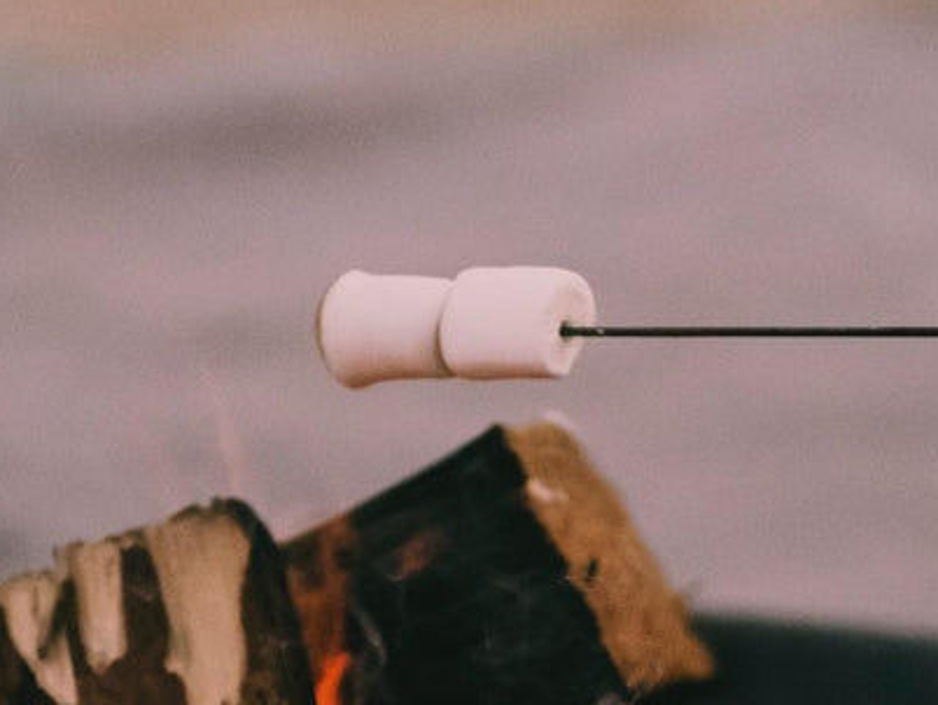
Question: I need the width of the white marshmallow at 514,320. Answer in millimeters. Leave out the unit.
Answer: 29

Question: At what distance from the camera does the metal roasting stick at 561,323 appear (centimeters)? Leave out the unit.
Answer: 88.2

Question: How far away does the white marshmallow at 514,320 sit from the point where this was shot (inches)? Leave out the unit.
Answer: 34.1

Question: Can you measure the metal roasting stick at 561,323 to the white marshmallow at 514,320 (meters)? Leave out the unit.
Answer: 0.021

